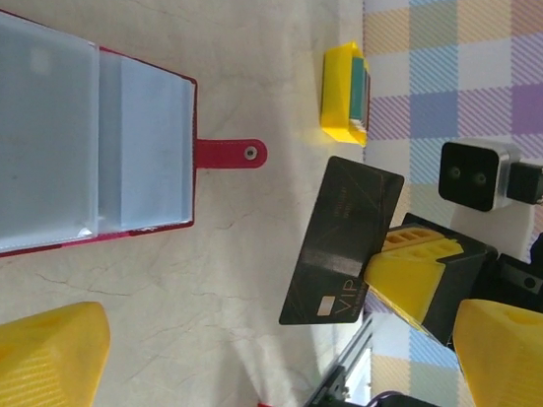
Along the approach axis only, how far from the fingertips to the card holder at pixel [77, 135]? About 10.5 centimeters along the axis.
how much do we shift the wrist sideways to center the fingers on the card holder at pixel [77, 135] 9.6 centimeters to the left.
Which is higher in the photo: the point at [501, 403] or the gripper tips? The gripper tips are higher in the photo.
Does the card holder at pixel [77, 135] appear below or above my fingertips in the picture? In the picture, the card holder at pixel [77, 135] is above the fingertips.
